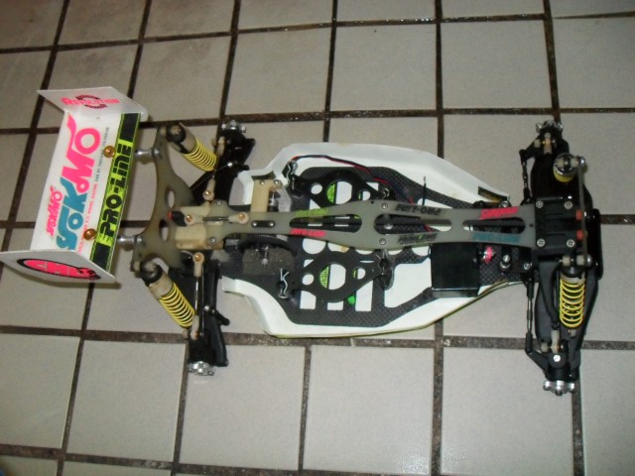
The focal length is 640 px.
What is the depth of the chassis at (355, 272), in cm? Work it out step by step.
Endpoints: (118, 239), (603, 266)
Physical size ≈ 36.8 cm
Size in the image = sqrt((603 - 118)^2 + (266 - 239)^2) = 486 px
Depth = focal length * physical size / size in the image = 640 * 36.8 / 486 = 48.5 cm
